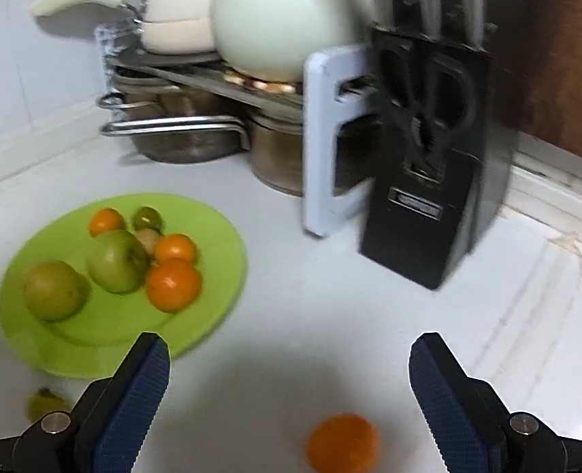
the spot at (x=248, y=17) distance from lens:
0.30 m
straight-line distance the spot at (x=516, y=18) to the spot at (x=273, y=220):
0.28 m
foreground pick, the spot at (x=65, y=241) vs the spot at (x=516, y=18):
the spot at (x=516, y=18)
the spot at (x=344, y=194) camera range:
0.38 m
farther from viewpoint the spot at (x=433, y=177) vs the spot at (x=273, y=220):
the spot at (x=273, y=220)
distance between the spot at (x=344, y=194) and the spot at (x=65, y=241):
0.27 m
